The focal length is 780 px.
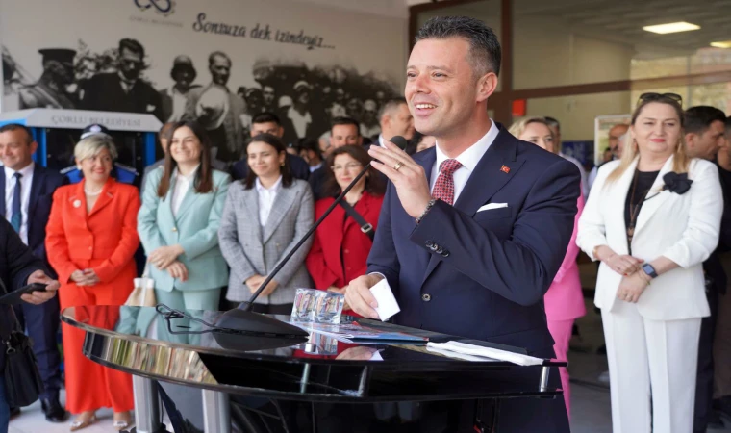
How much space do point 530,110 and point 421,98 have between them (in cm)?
758

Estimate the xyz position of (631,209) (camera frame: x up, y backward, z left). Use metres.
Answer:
(0.04, -3.85, -1.31)

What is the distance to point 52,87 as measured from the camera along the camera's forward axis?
7.32 metres

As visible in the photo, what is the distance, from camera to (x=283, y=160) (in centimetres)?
497

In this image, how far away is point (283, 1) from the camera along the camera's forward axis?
9273 millimetres

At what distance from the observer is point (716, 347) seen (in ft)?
15.6

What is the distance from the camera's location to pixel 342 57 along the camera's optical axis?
977cm

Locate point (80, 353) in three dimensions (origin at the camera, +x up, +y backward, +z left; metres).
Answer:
(-0.85, -4.86, 1.77)

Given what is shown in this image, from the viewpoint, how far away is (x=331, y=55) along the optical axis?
9672mm

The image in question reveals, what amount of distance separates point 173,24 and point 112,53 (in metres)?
0.83

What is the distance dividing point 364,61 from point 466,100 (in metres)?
8.25

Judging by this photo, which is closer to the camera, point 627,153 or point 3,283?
point 3,283

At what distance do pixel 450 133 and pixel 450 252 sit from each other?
1.23ft

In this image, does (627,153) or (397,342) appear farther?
(627,153)

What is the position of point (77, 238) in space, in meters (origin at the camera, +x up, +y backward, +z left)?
(-0.14, -4.96, 1.83)

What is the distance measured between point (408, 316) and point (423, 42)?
686 mm

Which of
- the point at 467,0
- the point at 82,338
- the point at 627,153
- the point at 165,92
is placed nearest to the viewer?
the point at 627,153

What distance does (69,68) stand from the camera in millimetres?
7430

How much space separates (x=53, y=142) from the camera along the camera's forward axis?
19.7 ft

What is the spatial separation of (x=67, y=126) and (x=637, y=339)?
4472 millimetres

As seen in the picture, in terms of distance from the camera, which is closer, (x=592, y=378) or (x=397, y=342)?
(x=397, y=342)

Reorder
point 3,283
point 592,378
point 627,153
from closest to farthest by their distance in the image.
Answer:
1. point 3,283
2. point 627,153
3. point 592,378

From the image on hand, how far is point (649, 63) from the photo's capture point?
815cm
